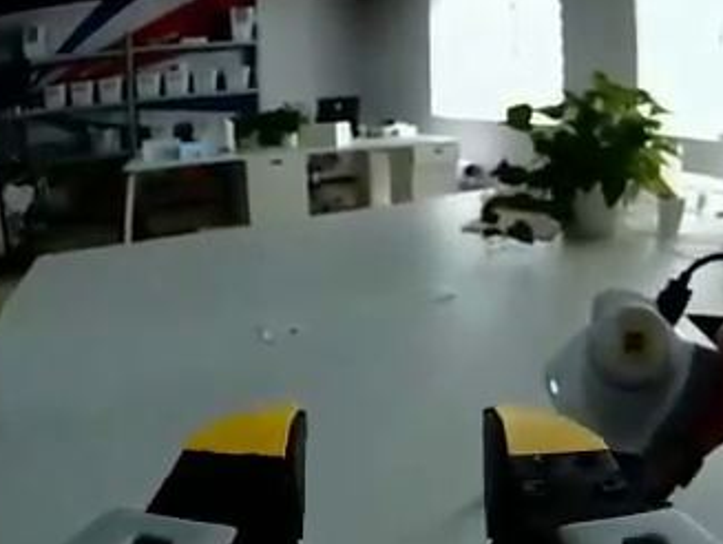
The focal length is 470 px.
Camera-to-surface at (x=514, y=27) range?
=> In this image, the depth of the surface at (x=514, y=27) is roughly 3.367m.
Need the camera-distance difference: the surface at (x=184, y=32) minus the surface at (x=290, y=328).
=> The depth of the surface at (x=184, y=32) exceeds that of the surface at (x=290, y=328) by 4.562m.
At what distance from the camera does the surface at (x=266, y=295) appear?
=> The surface at (x=266, y=295) sits 0.778m from the camera.
